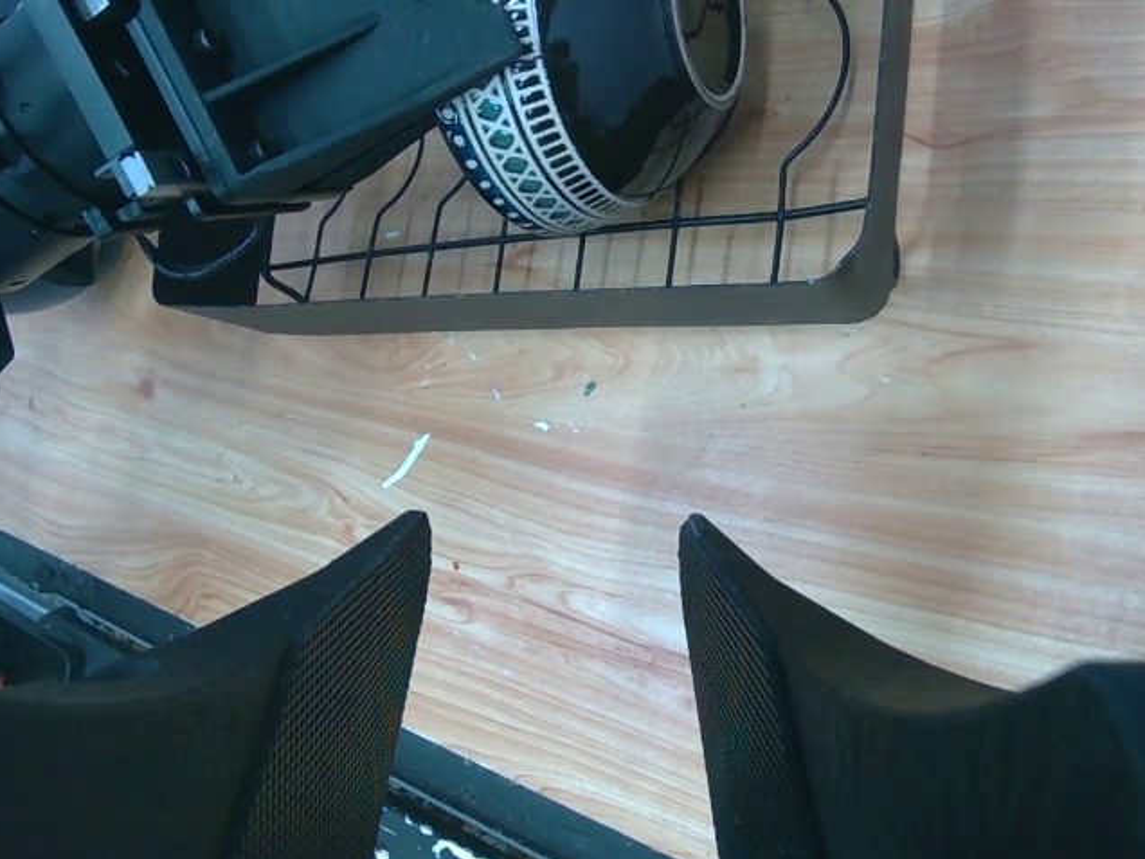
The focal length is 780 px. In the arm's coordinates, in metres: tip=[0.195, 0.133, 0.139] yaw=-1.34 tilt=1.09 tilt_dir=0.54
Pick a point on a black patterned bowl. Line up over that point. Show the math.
Black patterned bowl: pixel (587, 126)
Where the gripper would land: (760, 533)
Error right in the picture: about -0.015 m
Error up in the picture: about 0.106 m
Picture right, in the arm's axes = (cos(yaw), sin(yaw)) = (cos(-1.34), sin(-1.34)) = (0.229, -0.973)
Picture up, in the arm's axes = (-sin(yaw), cos(yaw)) = (0.973, 0.229)
Move = error right * picture right + error up * picture up = -0.015 * (0.229, -0.973) + 0.106 * (0.973, 0.229) = (0.100, 0.039) m
Target = tip + move = (0.195, 0.133) + (0.100, 0.039) = (0.295, 0.172) m
Distance to move = sqrt(0.100^2 + 0.039^2) = 0.107 m
Lined up before moving (within 0.02 m)? 0.107 >= 0.02, so no
